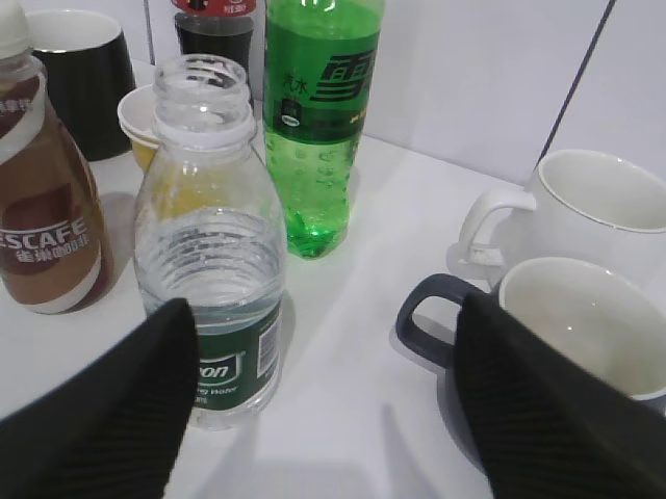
The point at column 231, row 56 vs the point at column 203, row 436: how much deeper into the scene is the first, in cm? Digits only.
Answer: 15.7
Give me the depth of the grey-handled mug seen at column 568, row 321. In cm, please. Digits only.
Answer: 24.4
what is distance between the point at column 271, row 247 and the point at column 544, row 213
In cm, please. Digits only.
Answer: 17.0
Say the depth of the point at column 374, row 27. In cm, please. Digits only.
Answer: 25.1
Range to the point at column 484, row 43, in cm? Digits only.
Answer: 38.6
